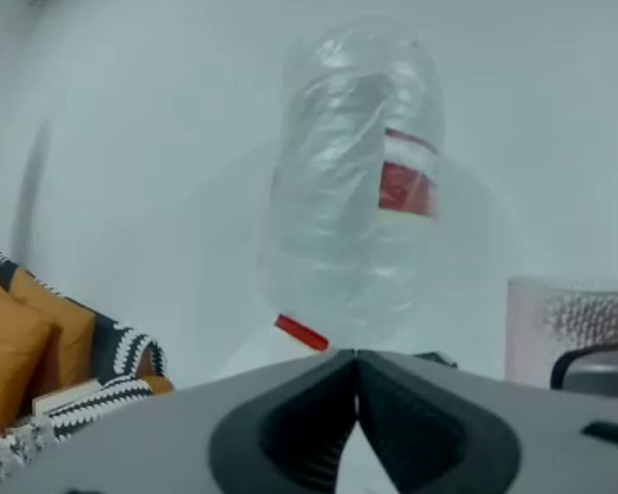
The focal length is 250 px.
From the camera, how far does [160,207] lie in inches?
26.85

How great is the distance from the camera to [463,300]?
0.479 metres

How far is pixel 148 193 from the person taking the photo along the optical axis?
27.31 inches

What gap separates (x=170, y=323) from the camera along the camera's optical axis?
0.686m

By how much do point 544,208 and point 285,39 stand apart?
0.789 meters

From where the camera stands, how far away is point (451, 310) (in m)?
0.487

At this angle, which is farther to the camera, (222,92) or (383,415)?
(222,92)

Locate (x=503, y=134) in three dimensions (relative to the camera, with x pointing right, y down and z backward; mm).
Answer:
(430, -255, -437)

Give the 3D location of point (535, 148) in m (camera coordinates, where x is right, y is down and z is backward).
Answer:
(0.513, -0.227, -0.418)

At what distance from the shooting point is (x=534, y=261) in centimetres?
43.6

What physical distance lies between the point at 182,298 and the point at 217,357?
0.179 meters

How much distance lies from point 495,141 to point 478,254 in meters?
0.263

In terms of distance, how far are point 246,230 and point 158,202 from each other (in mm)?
295

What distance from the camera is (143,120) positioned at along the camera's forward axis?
70.2 centimetres

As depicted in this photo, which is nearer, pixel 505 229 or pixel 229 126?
pixel 505 229

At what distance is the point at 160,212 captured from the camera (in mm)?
682

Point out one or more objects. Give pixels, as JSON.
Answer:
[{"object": "cup", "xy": [576, 327]}]

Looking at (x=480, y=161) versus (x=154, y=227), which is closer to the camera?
(x=480, y=161)
